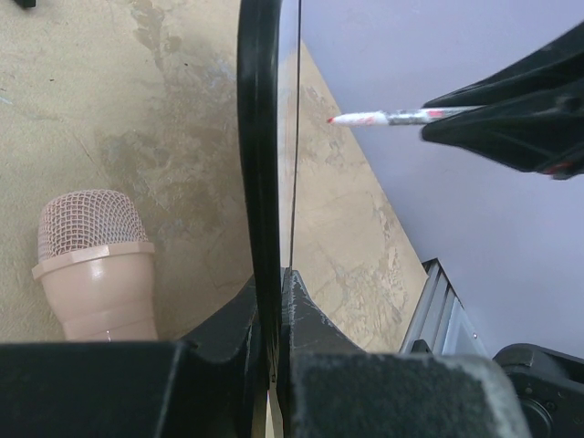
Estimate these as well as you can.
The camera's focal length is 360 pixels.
What's the distance to pixel (338, 285) from the camera position?
Answer:
35.5 cm.
Which sits in front relative to the camera, pixel (275, 249) or pixel (71, 67)?
Answer:
Pixel (275, 249).
Is pixel (128, 207) farther from the camera than pixel (215, 270), or is it the other way around?
Answer:
Pixel (215, 270).
Depth to pixel (51, 277), please.
Answer:
14.4 cm.
Measure the straight-line distance from pixel (338, 285) to pixel (485, 42).
Answer:
37.4 cm.
how far away is pixel (51, 277) from pixel (71, 67)
Answer:
14.7 cm.
